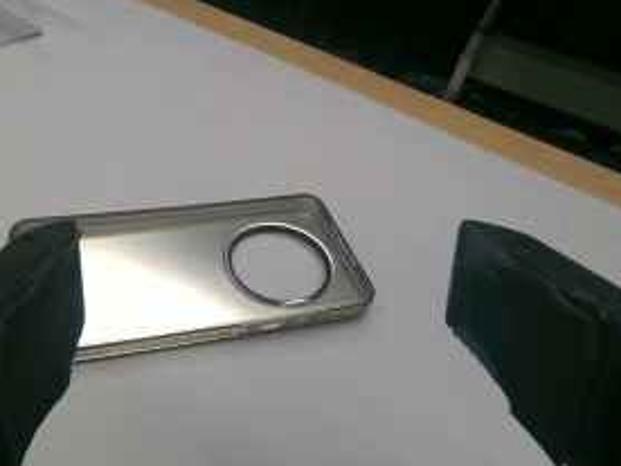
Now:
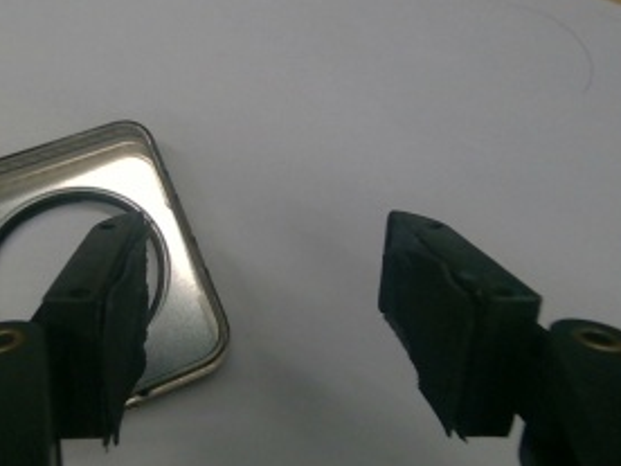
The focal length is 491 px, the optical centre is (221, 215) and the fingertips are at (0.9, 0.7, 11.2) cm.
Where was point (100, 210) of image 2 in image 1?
[290, 236]
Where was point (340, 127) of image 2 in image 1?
[420, 221]
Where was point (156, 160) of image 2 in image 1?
[324, 216]
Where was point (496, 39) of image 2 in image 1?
[505, 194]
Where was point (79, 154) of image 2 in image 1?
[279, 207]
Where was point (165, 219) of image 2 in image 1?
[327, 245]
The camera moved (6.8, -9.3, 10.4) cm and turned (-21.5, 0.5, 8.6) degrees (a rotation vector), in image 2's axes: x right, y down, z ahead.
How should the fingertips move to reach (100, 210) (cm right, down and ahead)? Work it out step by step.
Same point in image 1: (290, 236)
Lens distortion: small
Without the rotation = (290, 236) rotated by (21.5, -0.5, -8.6) degrees = (278, 35)
Parallax in x = 278 - 100 = 178 px
Pixels from centre = 278 - 221 = 57 px
Depth = (focal length × move right - pixels from centre × move ahead) / parallax = (491 × 6.8 - 57 × 10.4) / 178 = (3338.8 - 592.8) / 178 = 2746 / 178 = 15.4 cm
Right of the camera = (x - centre x) × depth / focal length = (100 - 221) × 15.4 / 491 = -3.8 cm
Down from the camera = (y - centre y) × depth / focal length = (210 - 215) × 15.4 / 491 = -0.2 cm
From the fingertips = (right, down, depth) - fingertips = (-3.8, -0.2, 15.4) - (0.9, 0.7, 11.2) = (-4.7, -0.9, 4.2) cm
If I closed now, would that point be between the fingertips? no
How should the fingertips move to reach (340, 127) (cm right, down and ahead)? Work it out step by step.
Same point in image 1: (420, 221)
Lens distortion: small
Without the rotation = (420, 221) rotated by (21.5, -0.5, -8.6) degrees = (415, -4)
Parallax in y = -4 - 127 = -131 px
Pixels from centre = -4 - 215 = -219 px
Depth = (focal length × move down - pixels from centre × move ahead) / parallax = (491 × (-9.3) - (-219) × 10.4) / (-131) = (-4566.3 - (-2277.6)) / (-131) = -2288.7 / (-131) = 17.5 cm
Right of the camera = (x - centre x) × depth / focal length = (340 - 221) × 17.5 / 491 = 4.2 cm
Down from the camera = (y - centre y) × depth / focal length = (127 - 215) × 17.5 / 491 = -3.1 cm
From the fingertips = (right, down, depth) - fingertips = (4.2, -3.1, 17.5) - (0.9, 0.7, 11.2) = (3.3, -3.8, 6.3) cm
If I closed now, would that point be between the fingertips? no
